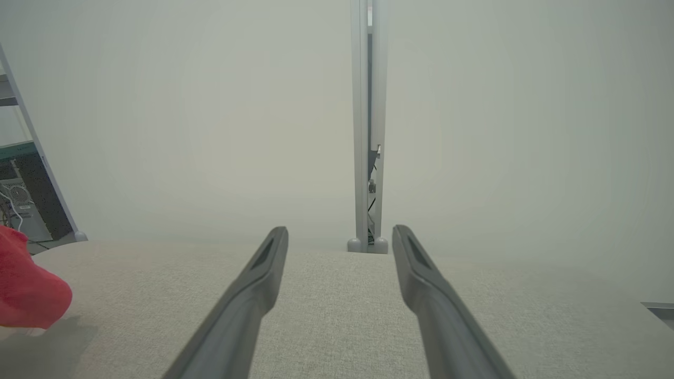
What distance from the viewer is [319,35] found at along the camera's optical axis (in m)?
0.567

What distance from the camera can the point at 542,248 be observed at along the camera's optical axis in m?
0.661

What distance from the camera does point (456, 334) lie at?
61 millimetres

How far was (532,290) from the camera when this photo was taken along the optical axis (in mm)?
341

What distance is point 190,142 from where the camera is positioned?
698mm

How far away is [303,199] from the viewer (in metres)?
0.717

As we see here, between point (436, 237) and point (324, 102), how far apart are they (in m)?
0.458

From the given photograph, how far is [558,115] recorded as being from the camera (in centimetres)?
55.0

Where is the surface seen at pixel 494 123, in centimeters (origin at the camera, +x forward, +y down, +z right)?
(57.9, -19.6, 36.1)

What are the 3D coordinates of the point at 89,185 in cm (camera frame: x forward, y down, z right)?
(78.9, -7.9, -77.5)

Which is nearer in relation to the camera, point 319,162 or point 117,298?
point 117,298

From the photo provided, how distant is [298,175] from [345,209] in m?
0.158

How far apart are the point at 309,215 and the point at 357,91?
1.122 ft

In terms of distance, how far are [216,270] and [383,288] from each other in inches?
10.05

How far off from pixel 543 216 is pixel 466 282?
1.466ft

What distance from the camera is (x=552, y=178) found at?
1.959 feet

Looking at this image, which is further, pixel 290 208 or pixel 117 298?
pixel 290 208

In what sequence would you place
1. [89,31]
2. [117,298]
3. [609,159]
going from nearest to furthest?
[117,298]
[609,159]
[89,31]

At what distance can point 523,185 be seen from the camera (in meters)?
0.615

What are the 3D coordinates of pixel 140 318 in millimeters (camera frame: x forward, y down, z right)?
(302, 130, -233)

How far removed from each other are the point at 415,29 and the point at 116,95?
2.537 ft

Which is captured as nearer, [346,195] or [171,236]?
[346,195]

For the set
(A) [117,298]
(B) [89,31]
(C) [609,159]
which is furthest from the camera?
(B) [89,31]
